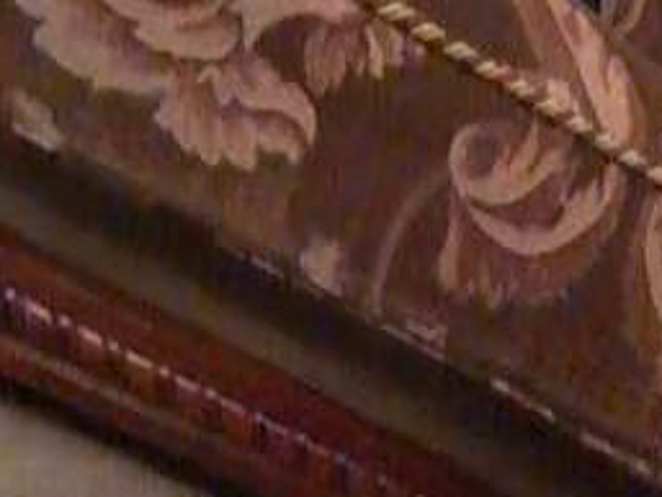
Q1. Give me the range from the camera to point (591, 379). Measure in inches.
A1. 24.3 in

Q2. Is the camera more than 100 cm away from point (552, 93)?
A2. No

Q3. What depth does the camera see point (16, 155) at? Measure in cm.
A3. 64.0 cm

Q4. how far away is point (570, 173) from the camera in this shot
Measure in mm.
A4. 587 mm

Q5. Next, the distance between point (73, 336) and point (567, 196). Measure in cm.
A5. 38.8 cm

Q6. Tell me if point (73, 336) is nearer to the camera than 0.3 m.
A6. No

